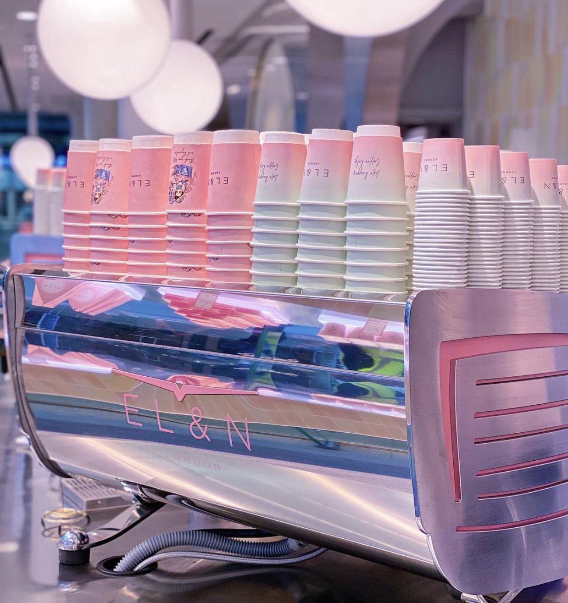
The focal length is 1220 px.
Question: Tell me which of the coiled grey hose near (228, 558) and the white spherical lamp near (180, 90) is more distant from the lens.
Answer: the white spherical lamp

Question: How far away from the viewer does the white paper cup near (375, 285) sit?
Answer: around 1.83 m

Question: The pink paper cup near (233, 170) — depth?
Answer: around 1.98 m

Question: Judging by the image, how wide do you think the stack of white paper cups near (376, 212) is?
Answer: around 0.09 m

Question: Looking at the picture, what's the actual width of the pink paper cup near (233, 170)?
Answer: around 0.08 m

